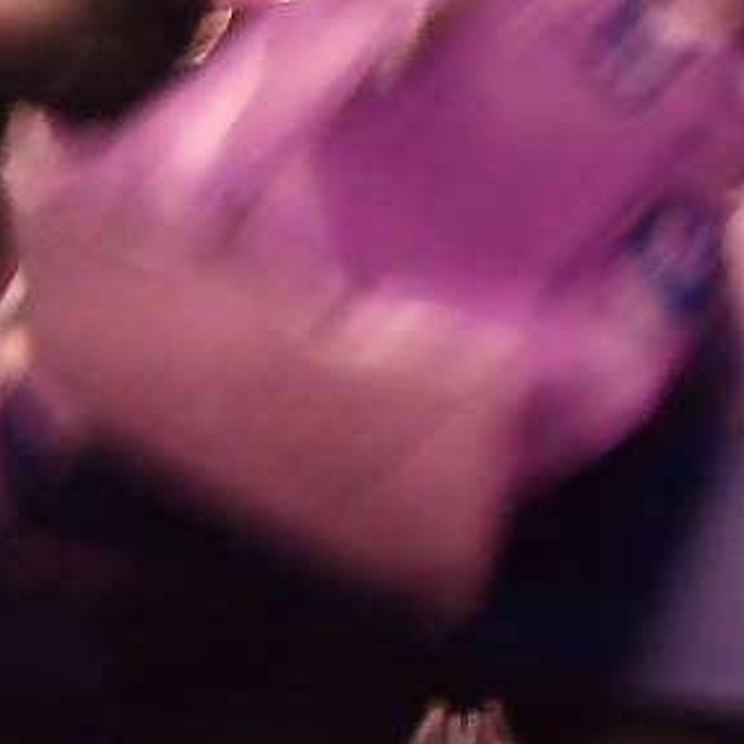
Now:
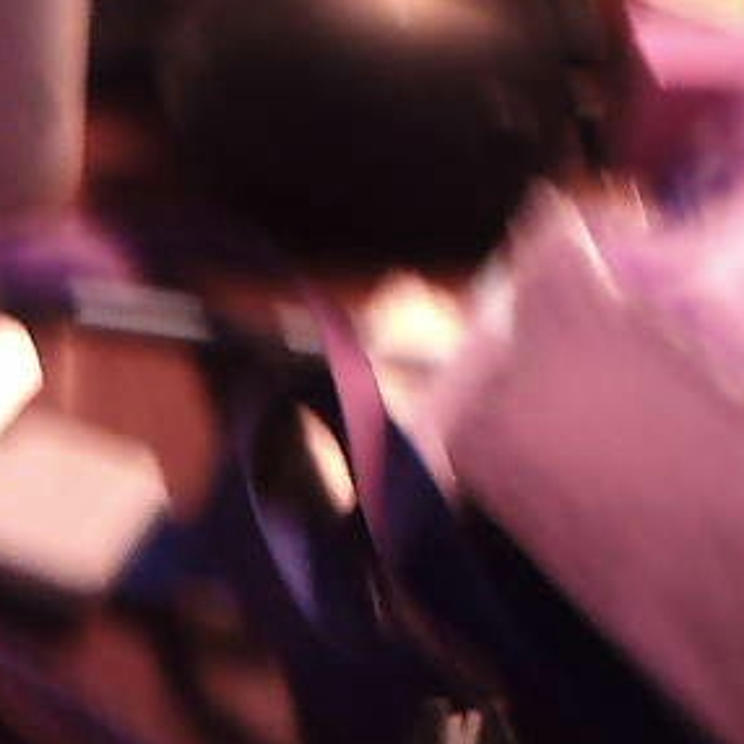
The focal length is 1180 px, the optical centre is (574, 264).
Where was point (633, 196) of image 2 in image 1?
hidden
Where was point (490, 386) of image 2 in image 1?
[32, 315]
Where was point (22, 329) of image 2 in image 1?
out of view
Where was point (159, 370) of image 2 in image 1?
out of view
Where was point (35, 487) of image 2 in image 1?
out of view
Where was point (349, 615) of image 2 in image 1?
out of view
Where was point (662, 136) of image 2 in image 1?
hidden
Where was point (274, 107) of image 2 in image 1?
out of view
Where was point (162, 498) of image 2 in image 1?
out of view
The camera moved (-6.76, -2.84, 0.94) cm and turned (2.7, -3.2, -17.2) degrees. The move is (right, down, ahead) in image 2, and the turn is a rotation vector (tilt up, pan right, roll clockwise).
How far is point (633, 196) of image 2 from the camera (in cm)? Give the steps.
Same point in image 1: hidden, so can't triangulate
Depth ≈ 30.4 cm
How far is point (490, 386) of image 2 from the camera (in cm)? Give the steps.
Same point in image 1: (32, 315)
Lens distortion: small
With the camera's turn undone = (32, 315) rotated by (-2.7, 3.2, 17.2) degrees = (110, 219)
Shift in x = 110 − 490 = -380 px
Pixels from centre = 110 − 574 = -464 px
Depth = (focal length × move right − pixels from centre × move ahead) / shift = (1180 × (-6.76) − (-464) × 0.94) / (-380) = (-7976.8 − (-436.16)) / (-380) = -7540.64 / (-380) = 19.8 cm
